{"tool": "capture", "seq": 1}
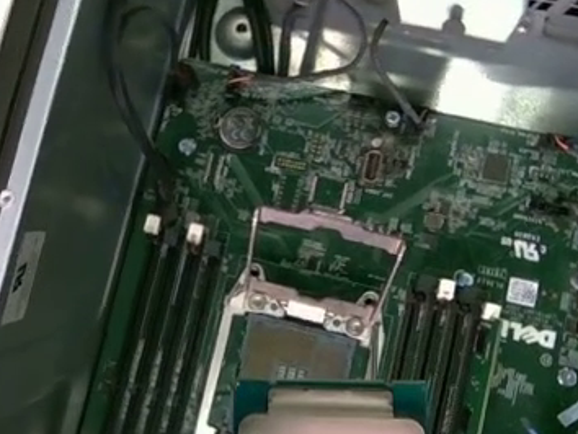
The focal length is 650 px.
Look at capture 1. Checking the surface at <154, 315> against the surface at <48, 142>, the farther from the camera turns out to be the surface at <154, 315>.
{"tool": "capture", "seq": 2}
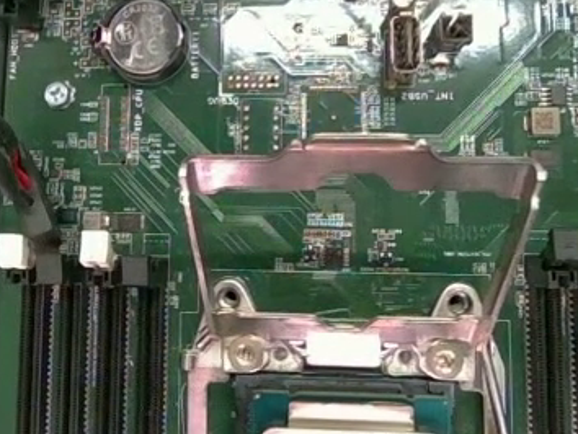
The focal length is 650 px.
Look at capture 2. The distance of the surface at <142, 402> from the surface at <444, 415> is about 0.07 metres.
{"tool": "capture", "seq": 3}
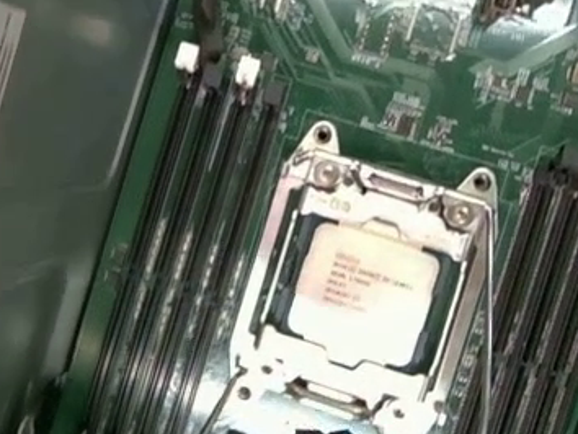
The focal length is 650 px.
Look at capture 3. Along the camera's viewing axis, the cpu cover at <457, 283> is 0.22 metres out.
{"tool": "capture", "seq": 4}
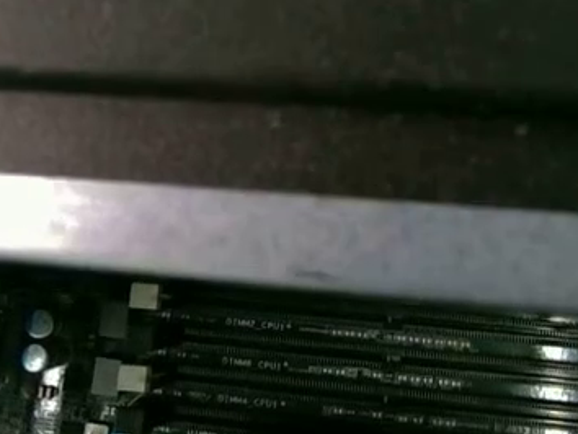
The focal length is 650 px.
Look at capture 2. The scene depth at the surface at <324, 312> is 0.16 metres.
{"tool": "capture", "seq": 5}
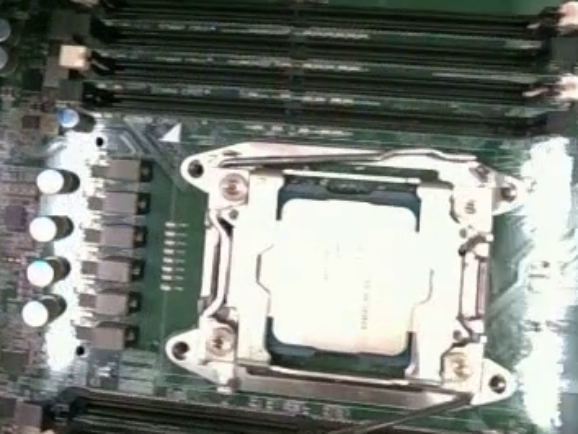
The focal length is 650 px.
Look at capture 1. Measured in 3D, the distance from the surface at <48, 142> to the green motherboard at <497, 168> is 0.22 metres.
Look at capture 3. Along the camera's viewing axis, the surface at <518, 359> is 0.22 metres out.
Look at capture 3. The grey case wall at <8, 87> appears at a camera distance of 0.13 metres.
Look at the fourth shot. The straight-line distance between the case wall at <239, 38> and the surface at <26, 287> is 0.17 metres.
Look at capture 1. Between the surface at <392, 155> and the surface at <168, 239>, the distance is 0.11 metres.
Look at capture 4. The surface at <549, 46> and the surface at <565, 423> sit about 0.16 metres from each other.
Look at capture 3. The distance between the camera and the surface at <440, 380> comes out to 0.23 metres.
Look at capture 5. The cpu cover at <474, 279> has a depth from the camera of 0.19 metres.
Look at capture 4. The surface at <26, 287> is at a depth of 0.18 metres.
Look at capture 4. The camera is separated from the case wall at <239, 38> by 0.04 metres.
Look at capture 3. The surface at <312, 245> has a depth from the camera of 0.22 metres.
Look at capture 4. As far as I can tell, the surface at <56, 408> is 0.18 metres from the camera.
